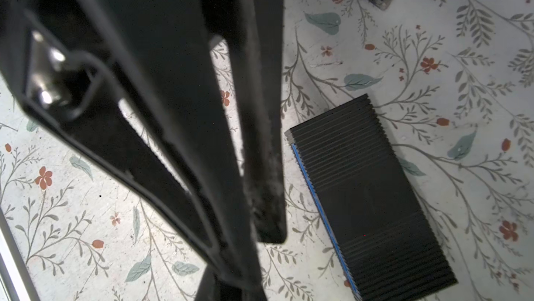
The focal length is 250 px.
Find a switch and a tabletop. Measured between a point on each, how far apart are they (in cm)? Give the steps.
Switch: pixel (370, 203), depth ≈ 18.4 cm
Tabletop: pixel (82, 219), depth ≈ 23.1 cm
Offset in the image plane ≈ 24.3 cm
Depth offset = 23.1 - 18.4 = 4.7 cm
Straight-line distance = √(offset in the image plane² + depth offset²) = √(24.3² + 4.7²) = 24.8 cm
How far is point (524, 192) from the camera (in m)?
0.199
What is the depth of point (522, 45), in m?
0.211
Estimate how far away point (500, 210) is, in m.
0.199
